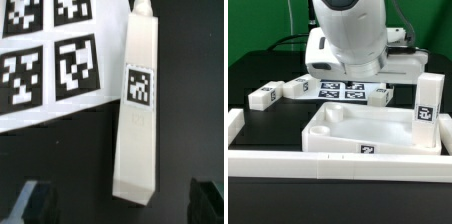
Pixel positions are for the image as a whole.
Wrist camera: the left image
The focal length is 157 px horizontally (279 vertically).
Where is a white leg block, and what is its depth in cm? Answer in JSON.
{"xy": [137, 110], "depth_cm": 13.2}
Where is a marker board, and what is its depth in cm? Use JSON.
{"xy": [50, 60], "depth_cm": 18.3}
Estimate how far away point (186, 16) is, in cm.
20.9
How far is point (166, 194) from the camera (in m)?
0.142
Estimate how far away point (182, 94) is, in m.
0.173
